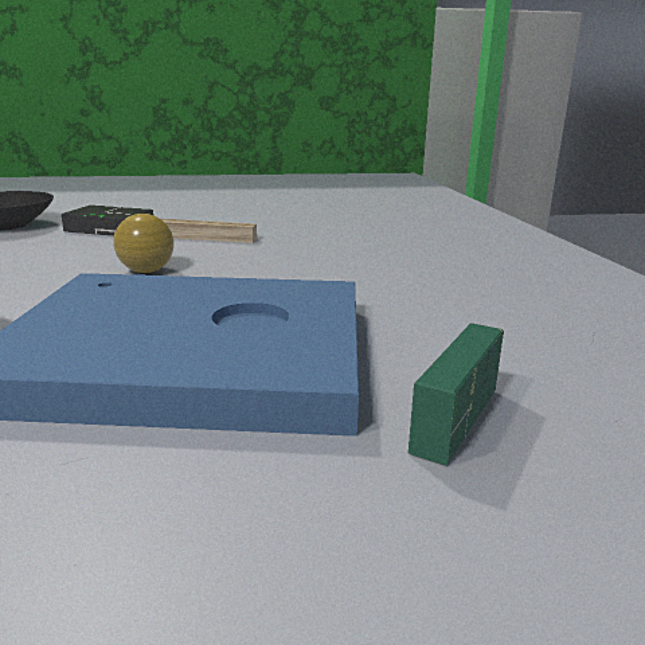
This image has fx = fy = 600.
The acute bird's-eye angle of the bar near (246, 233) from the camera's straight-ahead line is 81 degrees.
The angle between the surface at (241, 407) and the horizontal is 90 degrees.
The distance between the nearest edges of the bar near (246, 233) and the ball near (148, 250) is 72 mm.
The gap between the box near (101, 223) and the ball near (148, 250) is 83 mm.
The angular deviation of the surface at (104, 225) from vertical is 1 degree.
